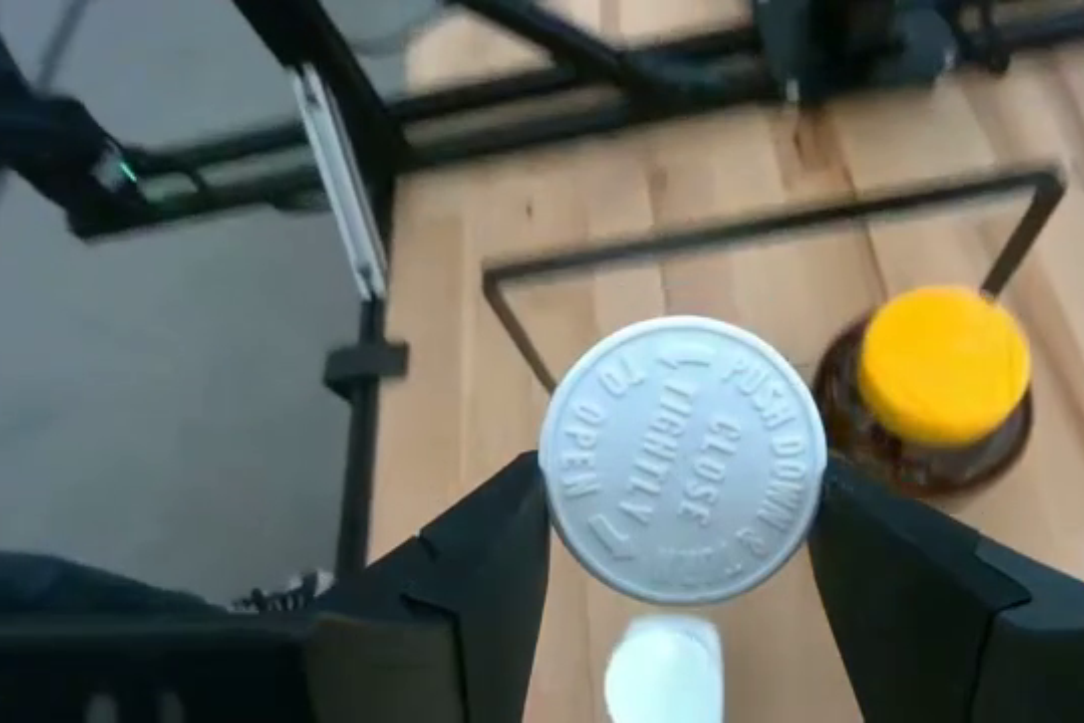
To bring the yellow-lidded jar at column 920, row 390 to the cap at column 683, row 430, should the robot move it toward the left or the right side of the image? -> left
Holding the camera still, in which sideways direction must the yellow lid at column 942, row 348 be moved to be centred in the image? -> left
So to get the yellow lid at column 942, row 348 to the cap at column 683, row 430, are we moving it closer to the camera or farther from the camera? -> closer
